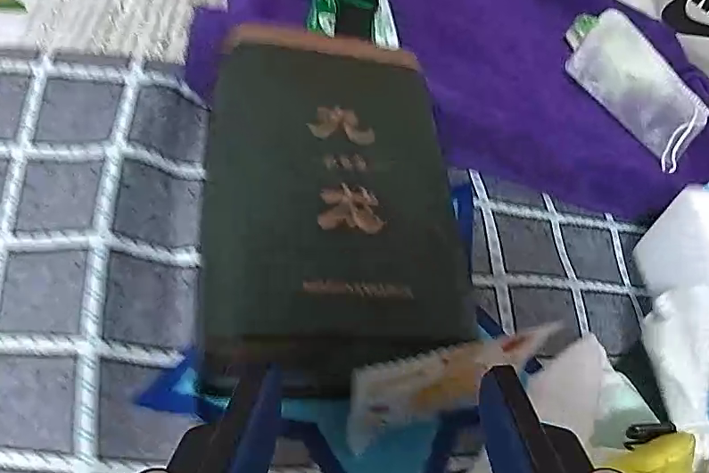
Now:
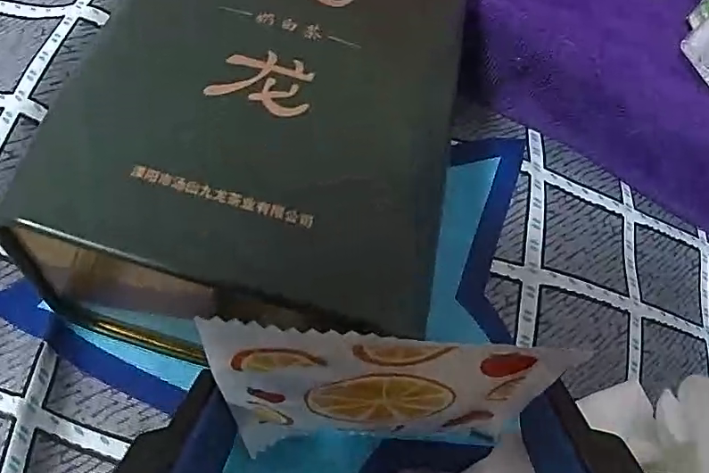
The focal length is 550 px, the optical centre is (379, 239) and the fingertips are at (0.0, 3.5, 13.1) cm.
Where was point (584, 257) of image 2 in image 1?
[531, 258]
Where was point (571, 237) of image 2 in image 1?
[519, 246]
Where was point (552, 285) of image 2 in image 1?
[515, 283]
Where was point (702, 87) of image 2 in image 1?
[587, 97]
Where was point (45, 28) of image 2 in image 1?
[92, 168]
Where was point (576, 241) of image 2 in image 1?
[523, 248]
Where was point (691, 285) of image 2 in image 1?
[609, 256]
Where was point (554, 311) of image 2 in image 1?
[522, 302]
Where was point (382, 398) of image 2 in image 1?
[443, 389]
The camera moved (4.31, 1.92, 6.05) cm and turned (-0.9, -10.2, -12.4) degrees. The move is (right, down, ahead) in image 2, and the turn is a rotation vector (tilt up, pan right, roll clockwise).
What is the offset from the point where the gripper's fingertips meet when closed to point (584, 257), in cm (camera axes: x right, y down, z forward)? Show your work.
Match in image 1: (531, 258)
Lens distortion: too large to triangulate
Estimated depth ≈ 17.7 cm
Right of the camera ≈ 6.9 cm
Down from the camera ≈ 0.6 cm
Offset = (right, down, depth) - fingertips = (6.9, 0.6, 17.7) - (0.0, 3.5, 13.1) = (6.9, -2.9, 4.6) cm
Between the fingers? no
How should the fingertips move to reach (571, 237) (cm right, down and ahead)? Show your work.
Match in image 1: (519, 246)
Lens distortion: small
Without the rotation = (519, 246) rotated by (0.9, 10.2, 12.4) degrees = (624, 280)
Shift in x = 624 - 571 = 53 px
Pixels from centre = 624 - 379 = 245 px
Depth = (focal length · move right - pixels from centre · move ahead) / shift = (550 · 4.31 - 245 · 6.05) / 53 = (2370.5 - 1482.25) / 53 = 888.25 / 53 = 16.8 cm
Right of the camera ≈ 6.1 cm
Down from the camera ≈ -0.1 cm
Offset = (right, down, depth) - fingertips = (6.1, -0.1, 16.8) - (0.0, 3.5, 13.1) = (6.1, -3.6, 3.7) cm
Between the fingers? no
